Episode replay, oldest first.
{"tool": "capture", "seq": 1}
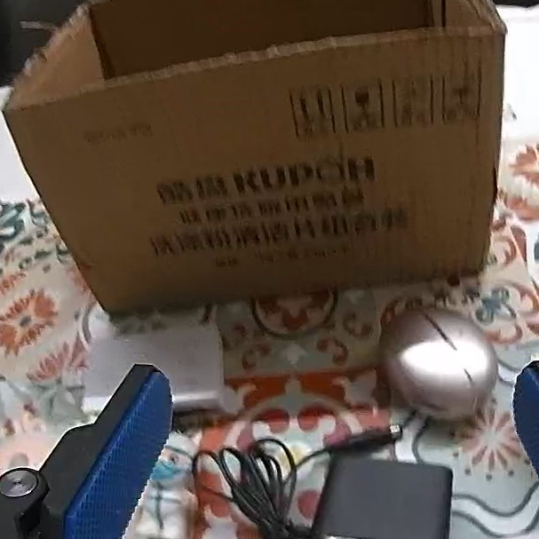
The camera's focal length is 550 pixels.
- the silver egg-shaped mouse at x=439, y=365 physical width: 5.4 cm.
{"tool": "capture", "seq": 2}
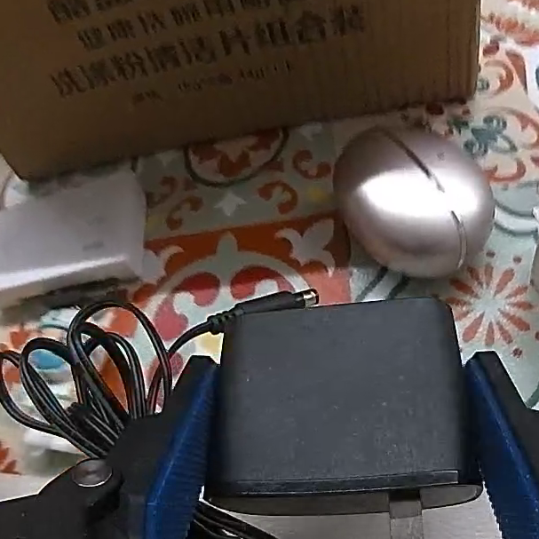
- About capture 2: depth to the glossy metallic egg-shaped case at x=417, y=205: 17.2 cm.
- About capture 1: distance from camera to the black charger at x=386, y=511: 18.5 cm.
